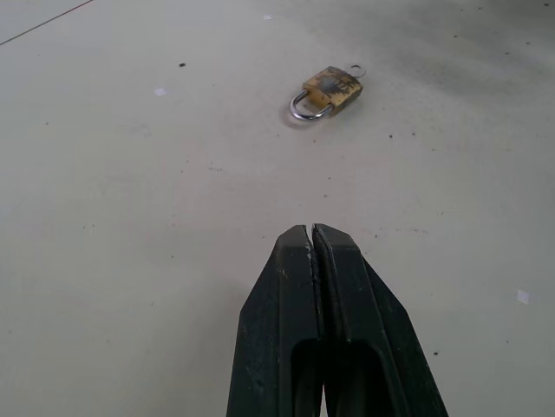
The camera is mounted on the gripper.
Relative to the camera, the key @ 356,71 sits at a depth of 19.3 centimeters.
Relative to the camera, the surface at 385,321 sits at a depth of 6.3 centimeters.
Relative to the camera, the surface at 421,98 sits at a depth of 18.5 centimeters.
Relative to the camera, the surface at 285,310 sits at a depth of 6.3 centimeters.
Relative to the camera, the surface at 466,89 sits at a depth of 19.0 centimeters.
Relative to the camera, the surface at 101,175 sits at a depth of 14.6 centimeters.
